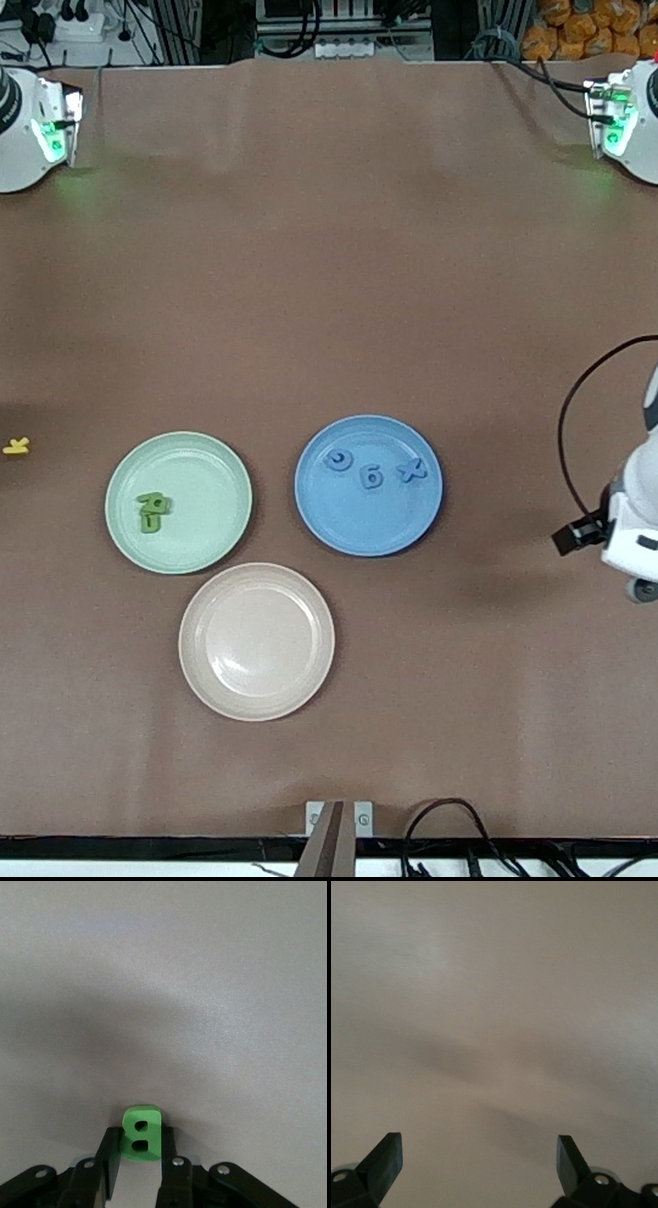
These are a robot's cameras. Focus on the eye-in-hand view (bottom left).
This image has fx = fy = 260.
[request] the camera and the small bright green letter at (140, 1132) more than 10 cm apart?
A) No
B) Yes
[reply] B)
[request] distance from the spot at pixel (226, 1191) to the small bright green letter at (140, 1132)?
A) 16.9 cm
B) 3.5 cm
C) 5.9 cm
D) 10.0 cm
[reply] C)
[request] Between the spot at pixel (226, 1191) and the spot at pixel (226, 1021), which is further from where the shot was taken?
A) the spot at pixel (226, 1021)
B) the spot at pixel (226, 1191)
[reply] A)
[request] I want to know how far the spot at pixel (89, 996) is from the camera.
A) 6.4 cm
B) 9.7 cm
C) 14.6 cm
D) 4.2 cm
[reply] C)
[request] Which has more distance from the camera: the spot at pixel (126, 1171) or the spot at pixel (217, 1195)?
A) the spot at pixel (126, 1171)
B) the spot at pixel (217, 1195)
[reply] A)
[request] What's the length of the vector from the spot at pixel (323, 1007) to the spot at pixel (226, 1021)?
A) 5.8 cm
B) 3.5 cm
C) 2.1 cm
[reply] A)
